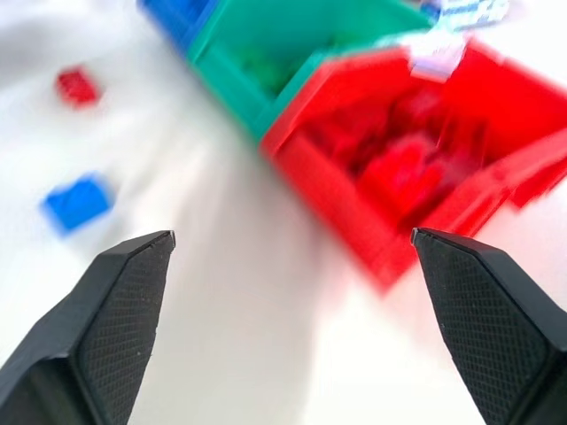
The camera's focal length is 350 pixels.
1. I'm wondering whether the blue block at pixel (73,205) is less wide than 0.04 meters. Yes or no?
yes
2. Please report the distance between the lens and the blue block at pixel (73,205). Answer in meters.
approximately 0.197 meters
